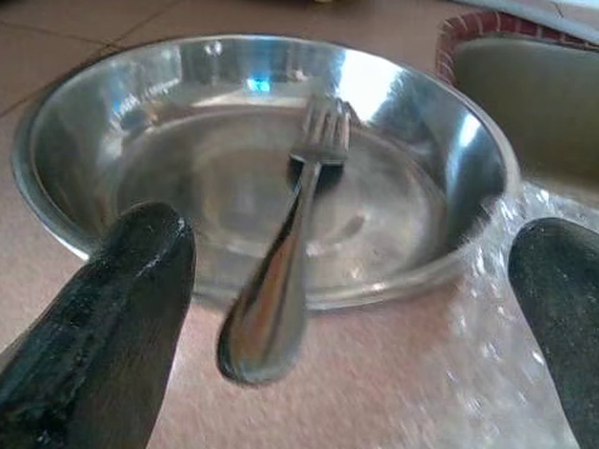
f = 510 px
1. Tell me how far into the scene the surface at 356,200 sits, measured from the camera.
About 0.202 metres.
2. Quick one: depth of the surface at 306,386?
About 0.136 metres.
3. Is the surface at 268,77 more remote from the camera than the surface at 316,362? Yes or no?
Yes.
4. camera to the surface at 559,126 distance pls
About 0.422 metres.
